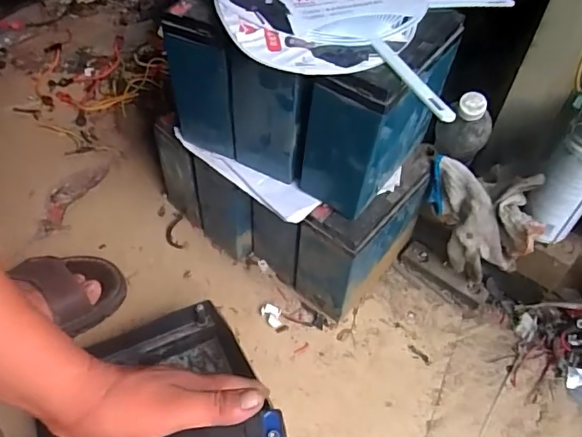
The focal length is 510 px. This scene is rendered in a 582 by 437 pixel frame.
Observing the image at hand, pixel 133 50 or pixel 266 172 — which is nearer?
pixel 266 172

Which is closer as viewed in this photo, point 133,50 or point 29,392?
point 29,392

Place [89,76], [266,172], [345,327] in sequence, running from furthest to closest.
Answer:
1. [89,76]
2. [345,327]
3. [266,172]

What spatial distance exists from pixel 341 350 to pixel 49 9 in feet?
3.25

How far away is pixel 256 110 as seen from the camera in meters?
0.53

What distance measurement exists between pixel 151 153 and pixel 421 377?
55.1 centimetres

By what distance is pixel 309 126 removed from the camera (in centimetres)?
51.9

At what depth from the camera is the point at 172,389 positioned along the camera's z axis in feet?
1.17

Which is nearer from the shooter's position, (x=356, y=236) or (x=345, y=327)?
(x=356, y=236)

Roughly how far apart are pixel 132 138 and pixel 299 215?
444 millimetres

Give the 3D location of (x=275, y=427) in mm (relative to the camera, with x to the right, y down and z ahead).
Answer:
(-12, 161, 391)

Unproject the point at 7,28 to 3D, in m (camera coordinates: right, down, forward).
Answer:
(-0.586, -0.392, 1.049)

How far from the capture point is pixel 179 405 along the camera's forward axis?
1.156 ft

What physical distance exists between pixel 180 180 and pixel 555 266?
49.7 cm

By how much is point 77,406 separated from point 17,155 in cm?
64.0

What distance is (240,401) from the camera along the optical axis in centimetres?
36.3

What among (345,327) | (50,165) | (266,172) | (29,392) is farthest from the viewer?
(50,165)

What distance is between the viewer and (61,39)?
107.6 centimetres

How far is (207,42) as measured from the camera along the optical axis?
50.2 cm

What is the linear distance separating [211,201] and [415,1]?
0.35 m

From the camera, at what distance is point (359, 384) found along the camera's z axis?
62.0 centimetres

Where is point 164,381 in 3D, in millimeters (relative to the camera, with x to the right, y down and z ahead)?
(-90, 116, 361)

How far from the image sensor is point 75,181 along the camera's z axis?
0.82 metres
